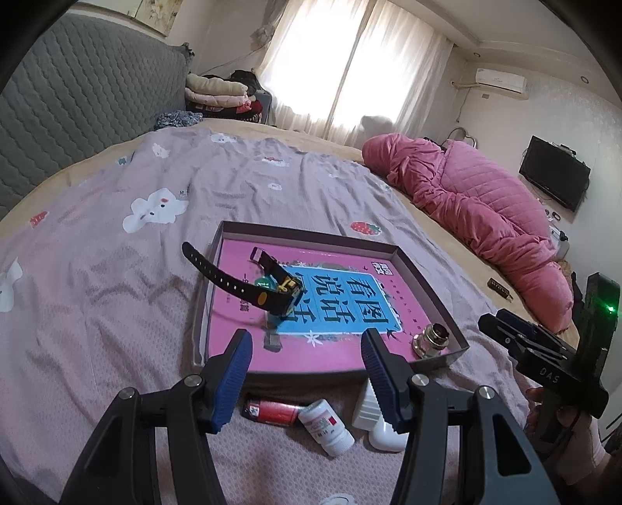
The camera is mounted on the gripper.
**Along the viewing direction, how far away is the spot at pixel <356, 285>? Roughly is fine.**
332 millimeters

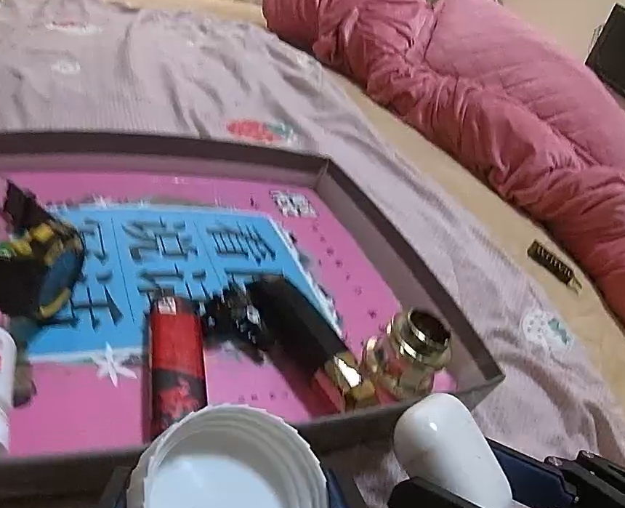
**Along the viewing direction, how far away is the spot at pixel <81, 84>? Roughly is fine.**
400 millimeters

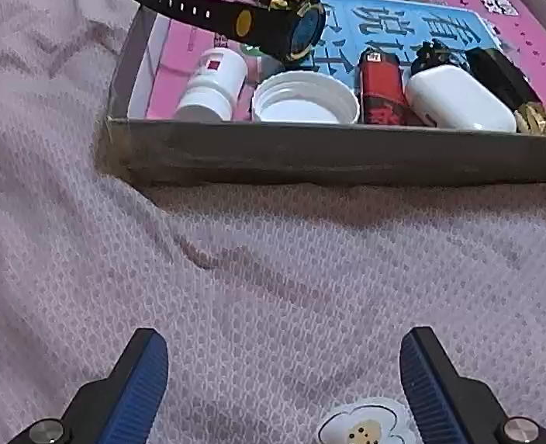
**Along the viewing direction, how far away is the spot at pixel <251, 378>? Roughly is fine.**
164 millimeters

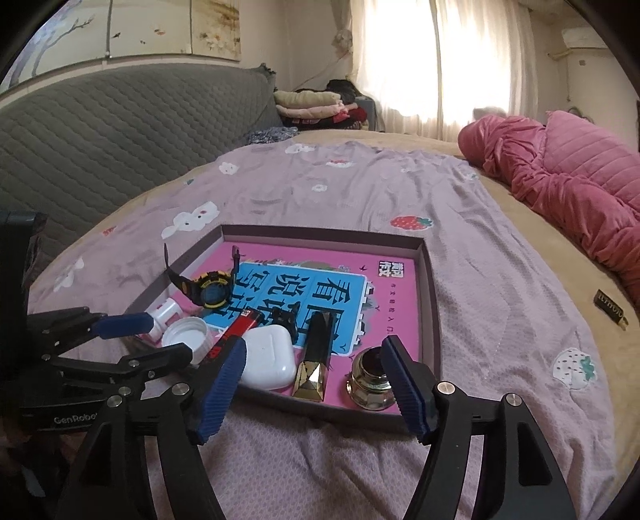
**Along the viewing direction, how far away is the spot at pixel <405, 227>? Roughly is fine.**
392 millimeters

